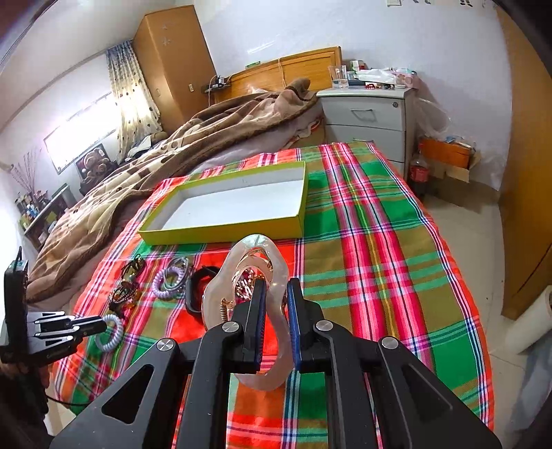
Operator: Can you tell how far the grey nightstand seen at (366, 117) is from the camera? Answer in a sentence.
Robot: The grey nightstand seen at (366, 117) is at a depth of 744 millimetres.
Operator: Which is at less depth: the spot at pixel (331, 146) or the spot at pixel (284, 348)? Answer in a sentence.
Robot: From the camera's viewpoint, the closer of the spot at pixel (331, 146) and the spot at pixel (284, 348) is the spot at pixel (284, 348).
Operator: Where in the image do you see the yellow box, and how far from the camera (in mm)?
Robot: (220, 232), 274 millimetres
